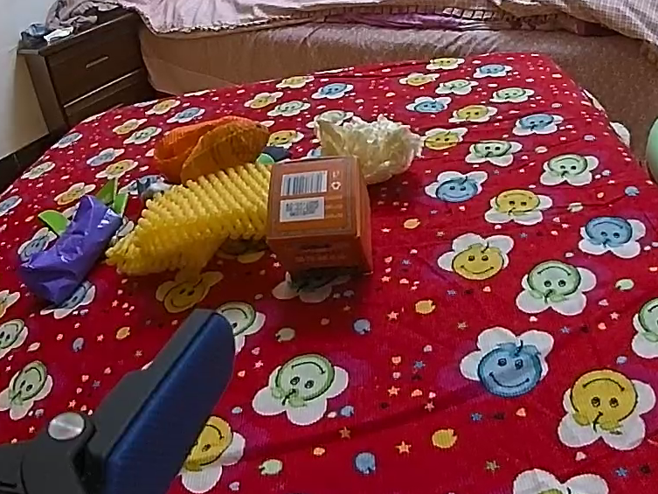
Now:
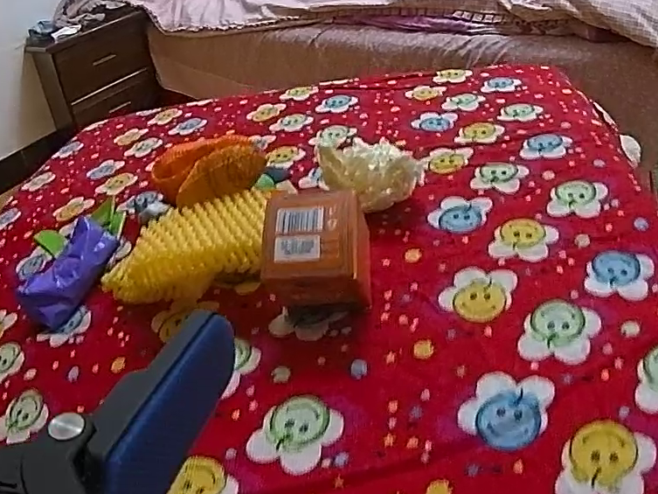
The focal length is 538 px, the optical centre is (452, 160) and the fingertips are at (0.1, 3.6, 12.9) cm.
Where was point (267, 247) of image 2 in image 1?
[273, 211]
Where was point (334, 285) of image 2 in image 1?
[337, 245]
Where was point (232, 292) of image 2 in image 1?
[235, 262]
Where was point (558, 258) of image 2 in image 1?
[553, 223]
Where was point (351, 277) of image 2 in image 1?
[355, 236]
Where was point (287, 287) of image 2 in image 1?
[292, 248]
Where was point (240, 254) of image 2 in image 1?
[245, 221]
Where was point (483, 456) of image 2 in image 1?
[486, 404]
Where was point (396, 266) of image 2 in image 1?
[395, 233]
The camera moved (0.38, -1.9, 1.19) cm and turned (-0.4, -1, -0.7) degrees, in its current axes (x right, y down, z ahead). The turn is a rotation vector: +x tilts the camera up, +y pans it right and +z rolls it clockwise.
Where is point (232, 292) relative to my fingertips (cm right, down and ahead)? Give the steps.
Match in image 1: (235, 262)
Lens distortion: too large to triangulate
Depth by eye ≈ 27.8 cm
Right of the camera ≈ -12.4 cm
Down from the camera ≈ 7.4 cm
From the fingertips = (right, down, depth) - fingertips = (-12.4, 7.4, 27.8) - (0.1, 3.6, 12.9) = (-12.5, 3.8, 14.9) cm
Between the fingers? no
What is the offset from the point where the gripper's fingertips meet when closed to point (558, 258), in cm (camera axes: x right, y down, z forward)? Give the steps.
Match in image 1: (553, 223)
Lens distortion: small
Corrected for the turn = (553, 223) rotated by (0.4, 1, 0.7) degrees = (562, 221)
Disparity in y = 221 - 258 = -37 px
Pixels from centre = 221 - 160 = 61 px
Depth = (focal length × move down - pixels from centre × move ahead) / disparity = (538 × (-1.9) - 61 × 1.19) / (-37) = (-1022.2 - 72.59) / (-37) = -1094.79 / (-37) = 29.6 cm
Right of the camera ≈ 6.0 cm
Down from the camera ≈ 5.5 cm
From the fingertips = (right, down, depth) - fingertips = (6.0, 5.5, 29.6) - (0.1, 3.6, 12.9) = (5.9, 1.9, 16.7) cm
Between the fingers? no
